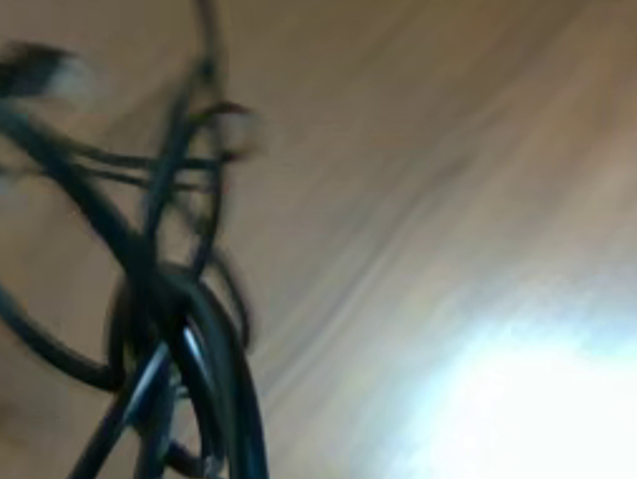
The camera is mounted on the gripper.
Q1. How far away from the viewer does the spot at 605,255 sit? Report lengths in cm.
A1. 53.5 cm

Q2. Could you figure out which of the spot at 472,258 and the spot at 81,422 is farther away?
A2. the spot at 472,258

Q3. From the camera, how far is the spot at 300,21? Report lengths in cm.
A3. 49.1 cm

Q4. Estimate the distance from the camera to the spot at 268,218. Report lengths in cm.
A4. 44.3 cm

